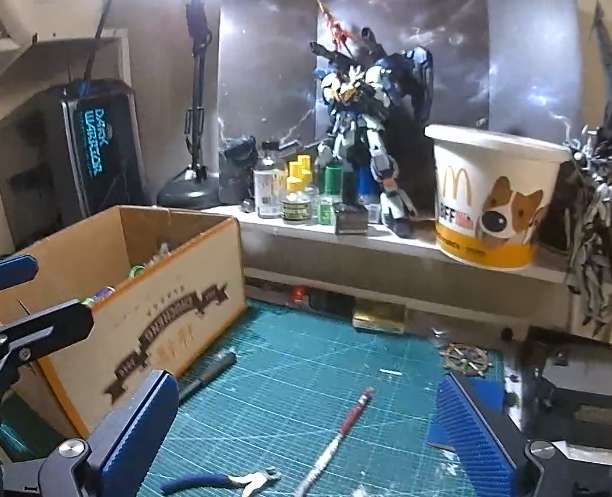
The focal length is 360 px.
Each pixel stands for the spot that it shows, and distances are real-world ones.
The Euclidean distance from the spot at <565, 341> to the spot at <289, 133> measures 529 millimetres.
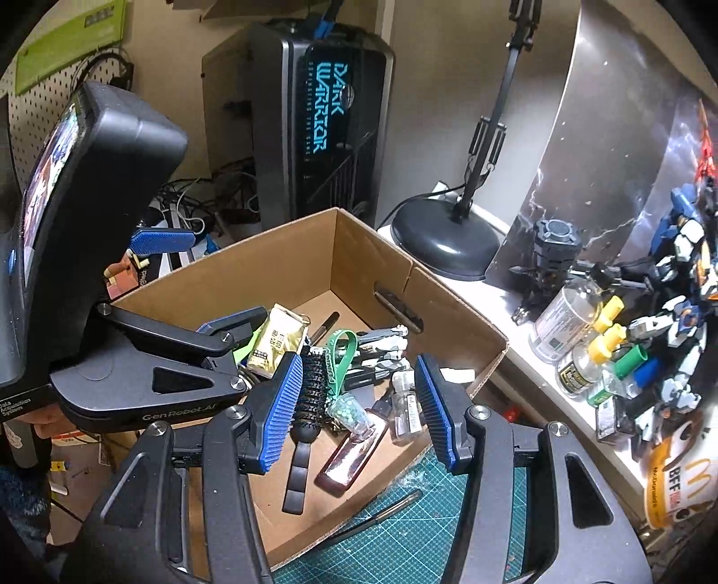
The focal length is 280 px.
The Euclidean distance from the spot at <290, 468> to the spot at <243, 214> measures 684 millimetres.
